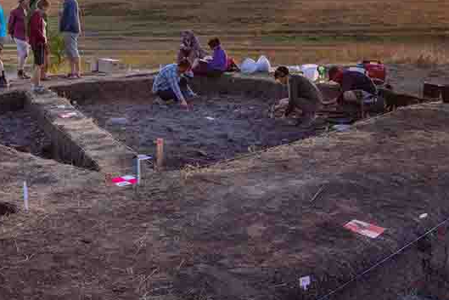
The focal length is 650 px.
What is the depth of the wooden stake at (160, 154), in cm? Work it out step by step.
Opposite edges: (160, 137), (160, 168)
Physical size ≈ 34.4 cm
Size in pixels = 168 - 137 = 31 px
Distance = focal length × physical size / size in pixels = 650 × 34.4 / 31 = 721.3 cm
